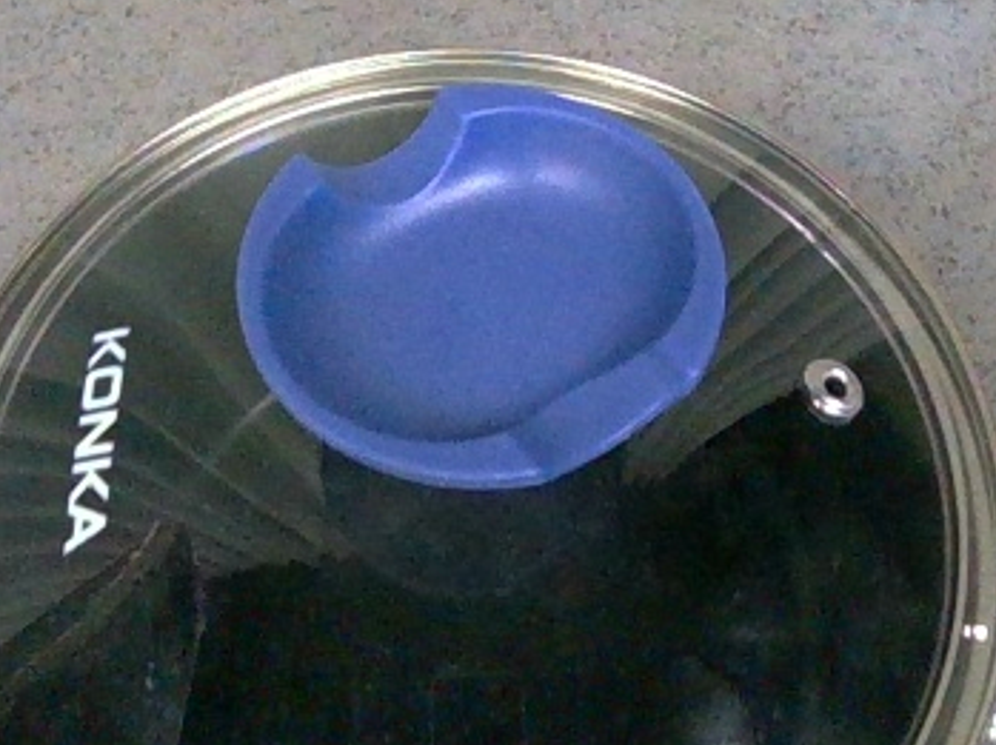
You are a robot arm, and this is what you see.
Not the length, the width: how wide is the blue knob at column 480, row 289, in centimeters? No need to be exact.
about 6 cm

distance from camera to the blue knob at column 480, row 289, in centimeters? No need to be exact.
about 15 cm

